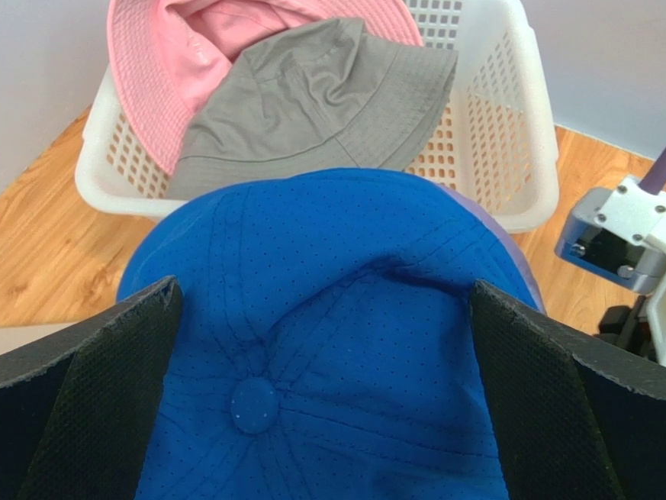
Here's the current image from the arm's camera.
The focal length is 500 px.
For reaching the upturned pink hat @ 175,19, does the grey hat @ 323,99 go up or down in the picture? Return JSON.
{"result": "up"}
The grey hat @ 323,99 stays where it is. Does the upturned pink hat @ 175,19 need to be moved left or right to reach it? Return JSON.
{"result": "right"}
